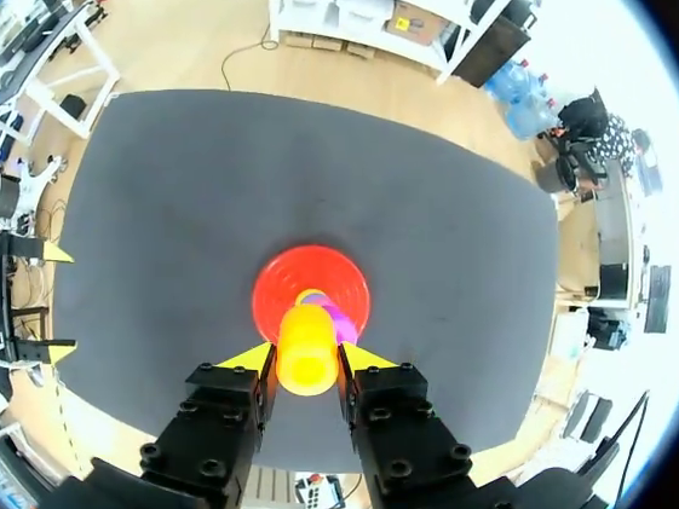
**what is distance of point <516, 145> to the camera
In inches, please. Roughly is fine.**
Approx. 53 in.

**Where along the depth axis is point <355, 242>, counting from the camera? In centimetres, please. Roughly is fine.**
Approx. 39 cm.

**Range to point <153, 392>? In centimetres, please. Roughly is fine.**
Approx. 31 cm.

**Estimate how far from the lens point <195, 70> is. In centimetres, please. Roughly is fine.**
Approx. 105 cm.

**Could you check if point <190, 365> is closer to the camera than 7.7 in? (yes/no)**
No.

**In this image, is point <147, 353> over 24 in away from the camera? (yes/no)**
No.

